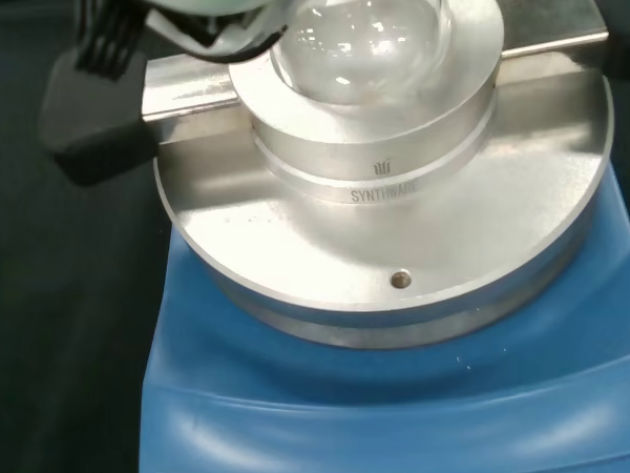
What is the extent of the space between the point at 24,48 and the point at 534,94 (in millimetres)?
318

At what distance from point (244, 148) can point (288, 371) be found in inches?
2.76

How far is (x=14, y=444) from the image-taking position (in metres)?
0.255

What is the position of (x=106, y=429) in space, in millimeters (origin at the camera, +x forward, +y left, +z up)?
(252, 81, -75)

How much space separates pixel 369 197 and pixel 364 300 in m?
0.030

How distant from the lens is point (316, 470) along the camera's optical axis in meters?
0.174

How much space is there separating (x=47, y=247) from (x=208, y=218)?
14.7 cm

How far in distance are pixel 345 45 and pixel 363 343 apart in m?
0.085

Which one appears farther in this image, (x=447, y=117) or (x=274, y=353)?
(x=274, y=353)

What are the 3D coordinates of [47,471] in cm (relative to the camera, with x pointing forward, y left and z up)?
(24.6, 10.1, -8.9)

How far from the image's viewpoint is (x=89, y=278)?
29.2 cm

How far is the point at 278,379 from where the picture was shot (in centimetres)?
19.2

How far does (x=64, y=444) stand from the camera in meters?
0.252

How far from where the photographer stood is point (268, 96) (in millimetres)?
178

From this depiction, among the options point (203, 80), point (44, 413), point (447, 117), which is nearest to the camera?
point (447, 117)

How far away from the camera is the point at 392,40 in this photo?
17.5cm

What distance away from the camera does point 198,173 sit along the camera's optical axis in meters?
0.200

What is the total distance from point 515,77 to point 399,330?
7.9 centimetres

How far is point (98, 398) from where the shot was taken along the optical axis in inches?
10.22

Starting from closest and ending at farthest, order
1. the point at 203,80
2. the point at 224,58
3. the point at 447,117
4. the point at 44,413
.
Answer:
1. the point at 224,58
2. the point at 447,117
3. the point at 203,80
4. the point at 44,413

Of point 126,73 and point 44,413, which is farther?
point 44,413

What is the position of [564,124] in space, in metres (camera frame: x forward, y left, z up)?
(0.188, -0.073, 0.033)
